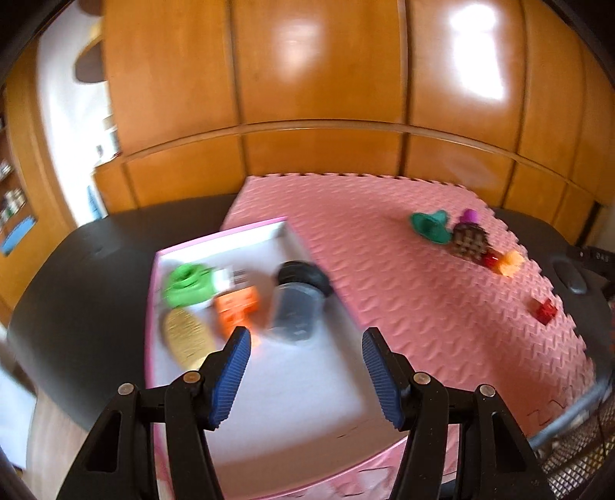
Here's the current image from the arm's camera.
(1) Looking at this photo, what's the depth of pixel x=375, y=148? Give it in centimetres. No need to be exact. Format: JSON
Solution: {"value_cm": 49}
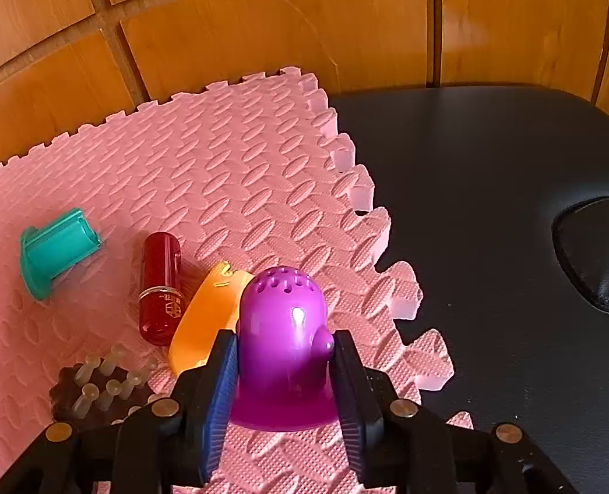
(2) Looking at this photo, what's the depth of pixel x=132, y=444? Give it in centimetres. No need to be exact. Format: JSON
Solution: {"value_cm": 6}
